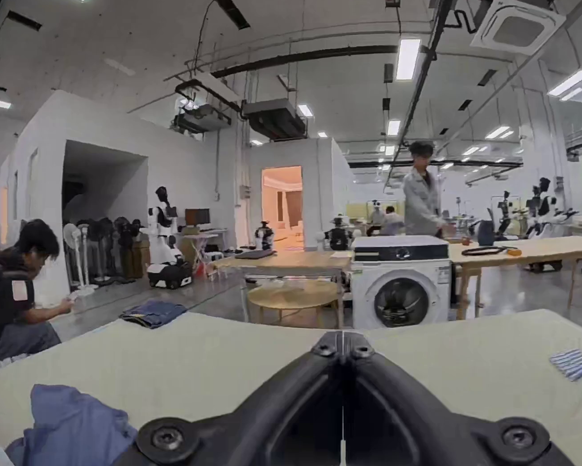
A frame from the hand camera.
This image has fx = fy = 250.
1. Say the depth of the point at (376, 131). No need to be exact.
Close to 830 cm.
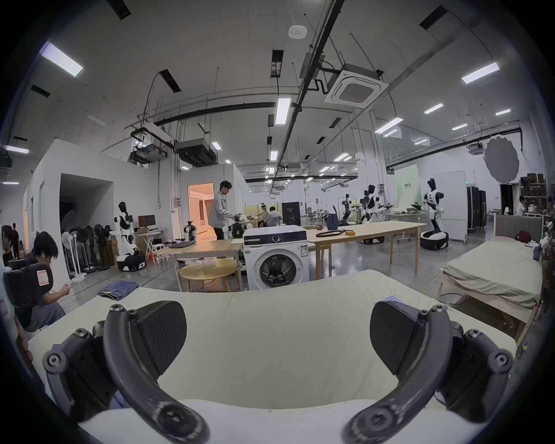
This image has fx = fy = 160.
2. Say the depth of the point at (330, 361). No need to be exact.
Close to 38 cm.
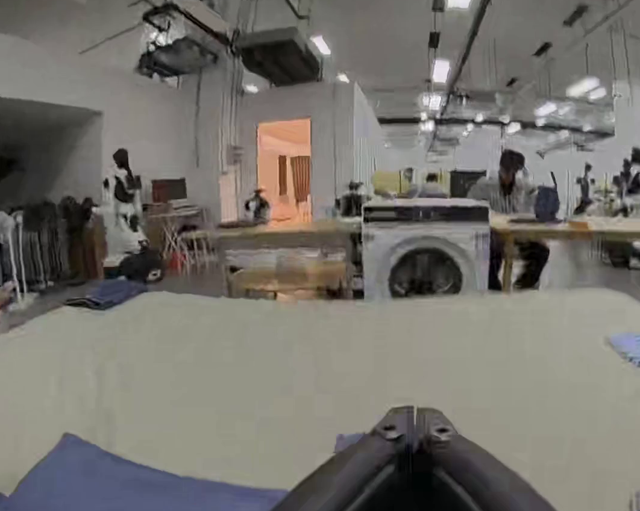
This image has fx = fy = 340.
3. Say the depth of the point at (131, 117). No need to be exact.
Close to 487 cm.
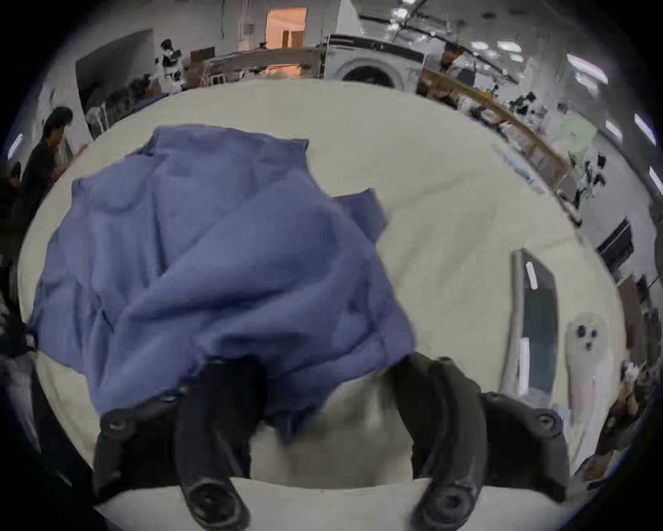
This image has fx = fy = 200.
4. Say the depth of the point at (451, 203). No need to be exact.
Close to 16 cm.
